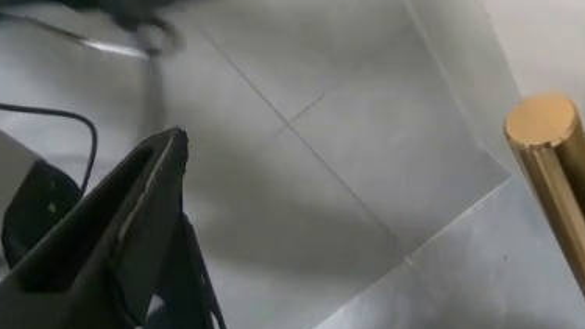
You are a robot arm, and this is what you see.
| range to the spot at (465, 178) (cm) | 78 |
| depth to the spot at (570, 312) (cm) | 67 |
| distance from camera to the spot at (451, 301) (cm) | 80 |
| the spot at (465, 321) vs the spot at (406, 265) nearer | spot at (465, 321) |
